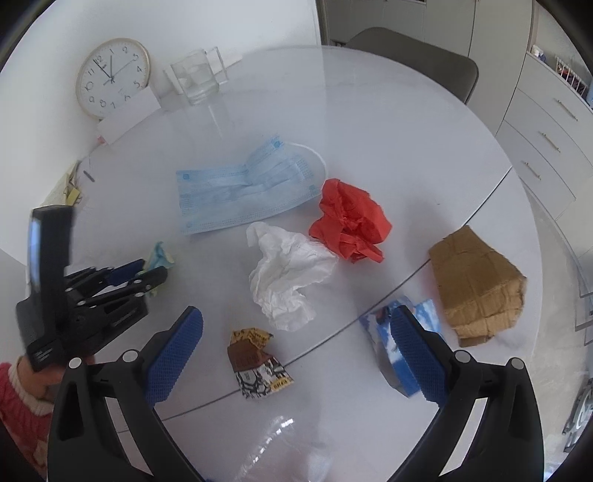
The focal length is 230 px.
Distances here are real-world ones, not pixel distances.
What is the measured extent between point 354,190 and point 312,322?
122 millimetres

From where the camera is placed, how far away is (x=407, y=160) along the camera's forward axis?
261mm

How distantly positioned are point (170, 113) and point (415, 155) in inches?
21.33

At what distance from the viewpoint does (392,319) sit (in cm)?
10.4

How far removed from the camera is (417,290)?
19.1 cm

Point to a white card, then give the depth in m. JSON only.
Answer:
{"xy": [128, 115], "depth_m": 0.424}

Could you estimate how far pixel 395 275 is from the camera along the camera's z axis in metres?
0.201

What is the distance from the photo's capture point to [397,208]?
0.233 metres

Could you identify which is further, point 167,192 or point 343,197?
point 167,192

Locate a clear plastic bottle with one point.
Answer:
(293, 441)

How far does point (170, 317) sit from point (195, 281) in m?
0.051

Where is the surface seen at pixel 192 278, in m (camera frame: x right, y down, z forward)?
(-0.112, 0.037, 0.229)

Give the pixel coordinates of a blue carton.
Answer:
(396, 353)

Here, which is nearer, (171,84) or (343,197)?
(343,197)

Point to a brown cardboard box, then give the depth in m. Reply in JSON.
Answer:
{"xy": [478, 286], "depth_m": 0.136}

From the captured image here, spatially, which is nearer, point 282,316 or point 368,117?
point 282,316

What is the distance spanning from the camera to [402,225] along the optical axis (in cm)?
22.3

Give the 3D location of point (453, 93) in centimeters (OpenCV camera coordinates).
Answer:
(36.5, -34.8, 34.5)

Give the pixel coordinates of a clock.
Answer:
(111, 78)

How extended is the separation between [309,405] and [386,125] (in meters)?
0.373

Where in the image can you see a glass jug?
[196, 78]

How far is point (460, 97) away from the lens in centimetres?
33.5

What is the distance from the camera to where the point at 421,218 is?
0.223 meters
